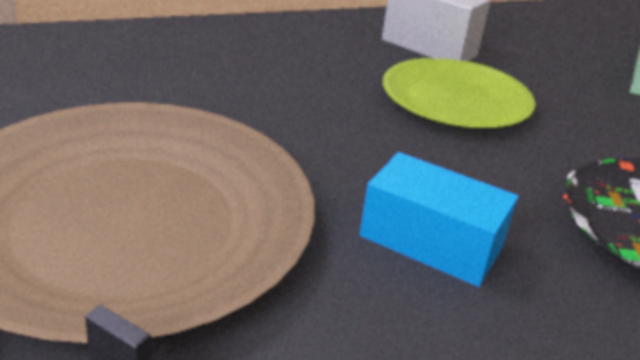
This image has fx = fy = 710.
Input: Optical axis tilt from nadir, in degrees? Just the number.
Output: 56
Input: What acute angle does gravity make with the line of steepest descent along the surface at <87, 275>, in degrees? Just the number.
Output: 90
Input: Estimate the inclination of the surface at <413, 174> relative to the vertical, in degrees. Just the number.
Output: 90
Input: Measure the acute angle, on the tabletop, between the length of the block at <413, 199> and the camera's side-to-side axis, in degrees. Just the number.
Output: 29
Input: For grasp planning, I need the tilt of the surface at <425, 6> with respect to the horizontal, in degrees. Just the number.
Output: 89
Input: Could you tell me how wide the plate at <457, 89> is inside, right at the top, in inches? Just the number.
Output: 5
